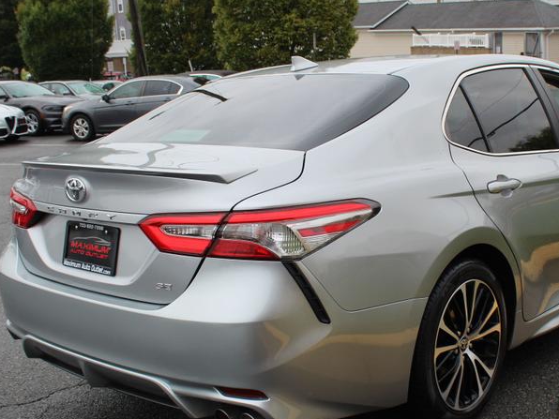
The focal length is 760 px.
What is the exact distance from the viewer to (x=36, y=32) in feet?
112

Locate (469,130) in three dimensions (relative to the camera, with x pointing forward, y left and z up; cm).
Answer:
(355, -90, 38)

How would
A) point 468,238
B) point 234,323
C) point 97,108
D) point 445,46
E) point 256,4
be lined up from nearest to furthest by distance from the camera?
point 234,323, point 468,238, point 97,108, point 256,4, point 445,46

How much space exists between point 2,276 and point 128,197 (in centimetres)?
98

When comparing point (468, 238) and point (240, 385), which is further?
point (468, 238)

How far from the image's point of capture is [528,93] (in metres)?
4.09

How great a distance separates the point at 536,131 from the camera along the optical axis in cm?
396

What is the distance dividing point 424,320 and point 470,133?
3.31 feet

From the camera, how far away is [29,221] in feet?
11.3

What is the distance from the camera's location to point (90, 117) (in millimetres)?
19274

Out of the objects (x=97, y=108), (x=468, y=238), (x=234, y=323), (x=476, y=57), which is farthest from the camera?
(x=97, y=108)

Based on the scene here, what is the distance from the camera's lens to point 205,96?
4150 millimetres

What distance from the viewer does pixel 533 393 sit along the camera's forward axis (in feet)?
12.4

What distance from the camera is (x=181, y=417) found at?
3793 millimetres

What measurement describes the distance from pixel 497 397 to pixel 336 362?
1374 millimetres

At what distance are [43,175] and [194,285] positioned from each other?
42.4 inches

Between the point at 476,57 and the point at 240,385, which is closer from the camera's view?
the point at 240,385

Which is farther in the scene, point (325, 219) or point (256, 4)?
point (256, 4)

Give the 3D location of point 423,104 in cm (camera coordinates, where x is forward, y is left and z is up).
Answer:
(340, -65, 48)

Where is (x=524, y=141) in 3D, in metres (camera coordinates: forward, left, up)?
(3.84, -1.27, 0.36)

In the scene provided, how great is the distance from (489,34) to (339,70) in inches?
1817

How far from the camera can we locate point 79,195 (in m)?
3.13

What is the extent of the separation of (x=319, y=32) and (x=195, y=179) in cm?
2118
